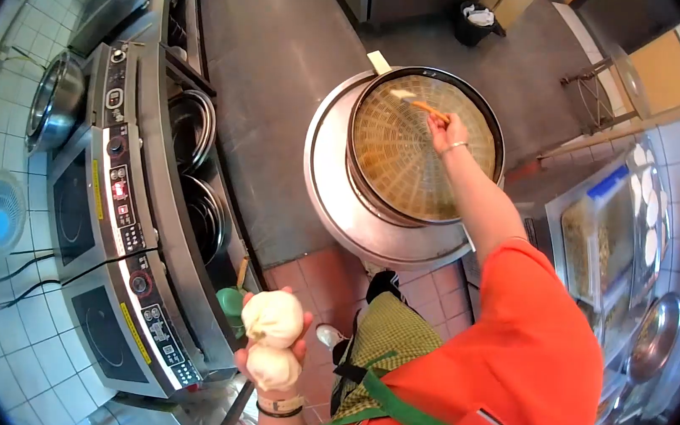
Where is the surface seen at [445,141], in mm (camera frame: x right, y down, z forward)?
(204, -136, 456)

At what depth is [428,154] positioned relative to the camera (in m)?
0.616

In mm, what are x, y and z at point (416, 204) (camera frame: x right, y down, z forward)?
(185, -18, 604)

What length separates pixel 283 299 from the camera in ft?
0.817

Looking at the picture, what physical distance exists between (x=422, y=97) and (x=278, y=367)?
0.672 metres

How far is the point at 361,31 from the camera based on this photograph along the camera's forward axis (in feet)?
3.989

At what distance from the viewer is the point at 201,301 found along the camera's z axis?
0.628 m

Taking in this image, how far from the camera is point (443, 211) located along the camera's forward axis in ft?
1.966

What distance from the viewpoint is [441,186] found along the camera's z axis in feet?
1.991

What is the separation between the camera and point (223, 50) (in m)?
1.219

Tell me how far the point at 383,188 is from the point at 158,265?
0.647m

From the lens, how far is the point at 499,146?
57.8 cm

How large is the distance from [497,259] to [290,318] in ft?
0.795

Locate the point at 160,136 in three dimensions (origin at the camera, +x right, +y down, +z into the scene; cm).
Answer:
(-55.7, -23.2, 62.8)

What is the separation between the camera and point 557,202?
0.402 metres
